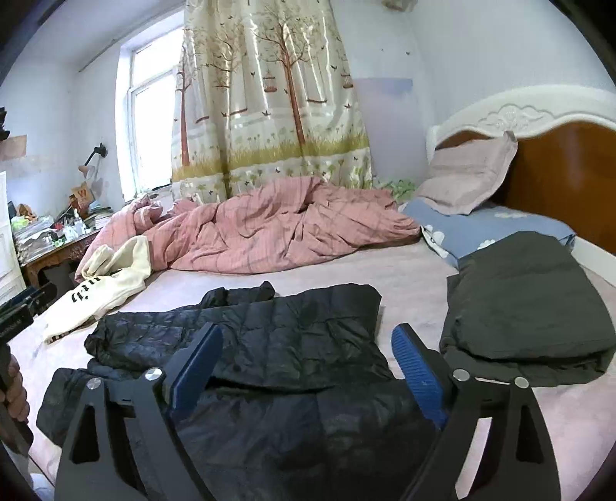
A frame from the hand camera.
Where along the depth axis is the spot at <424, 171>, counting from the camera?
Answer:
I'd say 1.300 m.
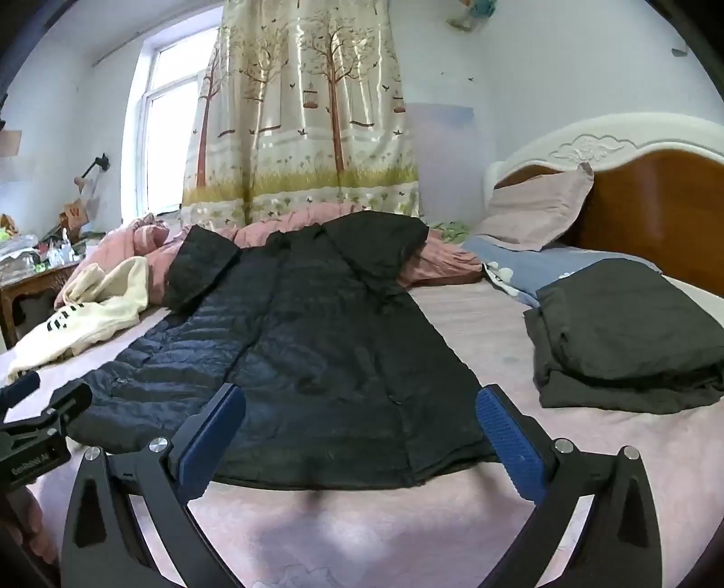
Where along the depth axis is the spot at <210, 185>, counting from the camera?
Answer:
I'd say 1.100 m.
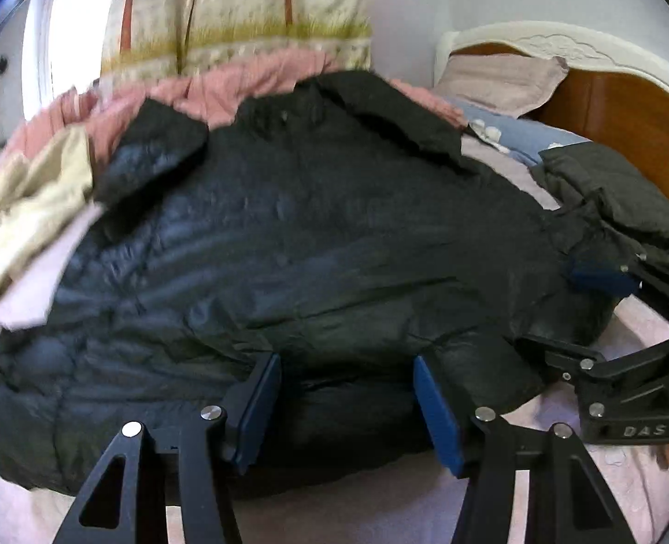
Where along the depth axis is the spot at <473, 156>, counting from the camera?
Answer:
I'd say 0.491 m.
